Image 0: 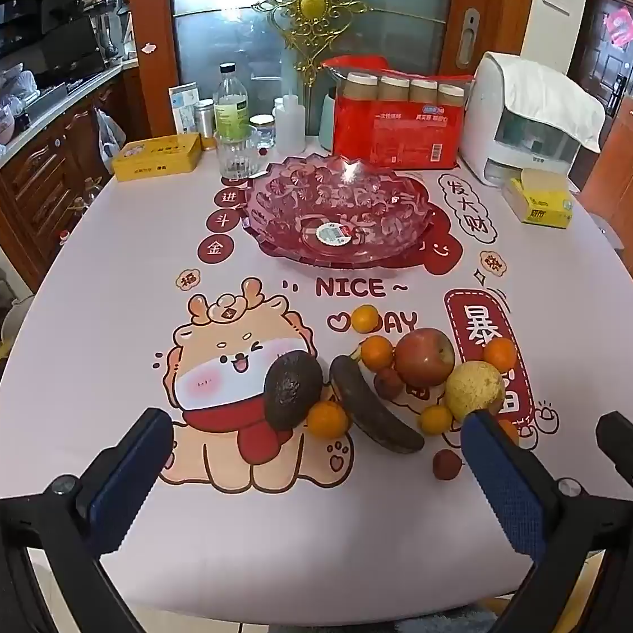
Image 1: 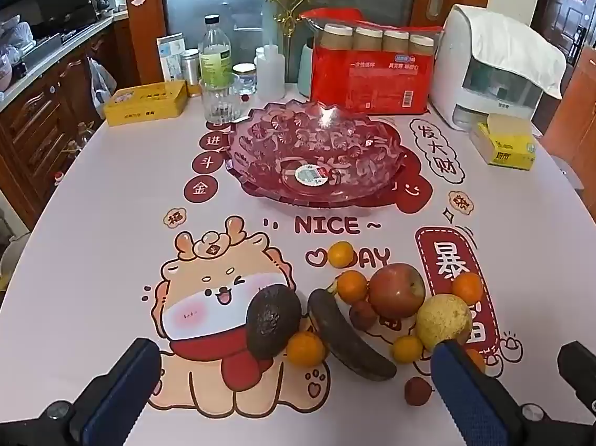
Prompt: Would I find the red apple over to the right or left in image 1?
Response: right

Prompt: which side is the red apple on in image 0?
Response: right

